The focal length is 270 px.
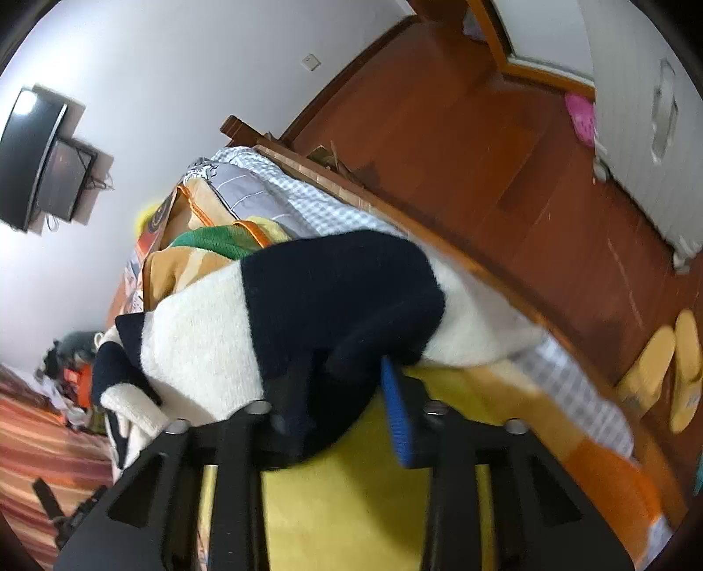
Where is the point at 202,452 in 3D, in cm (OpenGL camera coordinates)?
(-4.1, -4.6, -6.1)

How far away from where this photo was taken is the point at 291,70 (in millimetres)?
1082

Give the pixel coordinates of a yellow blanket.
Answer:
[352,505]

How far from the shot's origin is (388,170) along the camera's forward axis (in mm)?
799

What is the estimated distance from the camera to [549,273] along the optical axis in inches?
17.26

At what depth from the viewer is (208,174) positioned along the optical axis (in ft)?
1.603

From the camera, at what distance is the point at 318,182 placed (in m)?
0.491

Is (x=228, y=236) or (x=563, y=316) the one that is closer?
(x=228, y=236)

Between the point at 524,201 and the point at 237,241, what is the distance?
1.982 ft

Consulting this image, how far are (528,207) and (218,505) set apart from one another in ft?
2.248

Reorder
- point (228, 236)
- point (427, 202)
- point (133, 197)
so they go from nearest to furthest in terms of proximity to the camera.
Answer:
point (228, 236) → point (427, 202) → point (133, 197)

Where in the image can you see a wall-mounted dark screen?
[31, 158]

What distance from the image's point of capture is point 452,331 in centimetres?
11.5

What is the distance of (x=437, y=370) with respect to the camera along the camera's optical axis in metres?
0.122

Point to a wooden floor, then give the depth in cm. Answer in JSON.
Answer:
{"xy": [505, 153], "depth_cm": 55.3}

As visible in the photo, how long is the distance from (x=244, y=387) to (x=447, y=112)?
3.177 feet

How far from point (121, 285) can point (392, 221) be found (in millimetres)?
864

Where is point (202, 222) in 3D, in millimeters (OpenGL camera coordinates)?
(-217, 109, -373)

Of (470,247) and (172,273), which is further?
(470,247)

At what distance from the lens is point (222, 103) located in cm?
104.1
